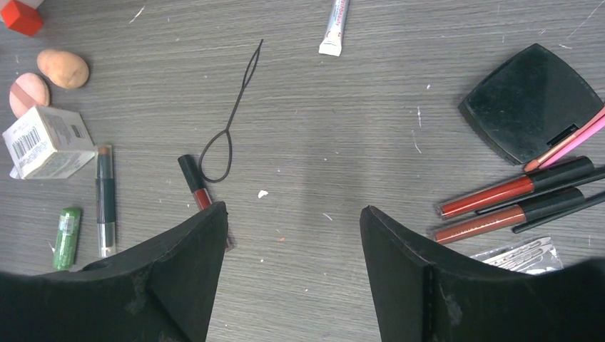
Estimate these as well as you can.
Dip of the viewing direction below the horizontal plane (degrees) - 75 degrees
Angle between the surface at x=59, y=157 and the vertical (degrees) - 0 degrees
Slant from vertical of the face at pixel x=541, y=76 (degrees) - 89 degrees
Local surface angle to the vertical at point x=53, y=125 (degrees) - 0 degrees
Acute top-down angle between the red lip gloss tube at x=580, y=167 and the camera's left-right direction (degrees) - 21 degrees
